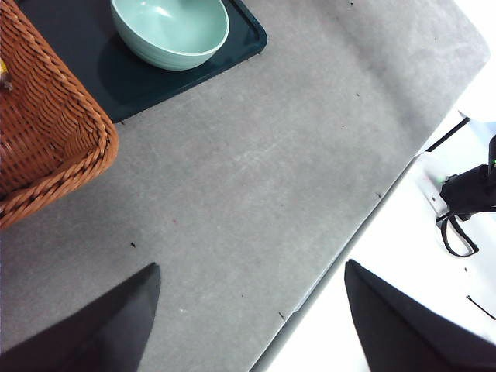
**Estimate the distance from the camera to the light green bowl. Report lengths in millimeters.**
Roughly 414 mm from the viewpoint.

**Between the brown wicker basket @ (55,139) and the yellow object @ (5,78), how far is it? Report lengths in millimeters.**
It comes to 57 mm.

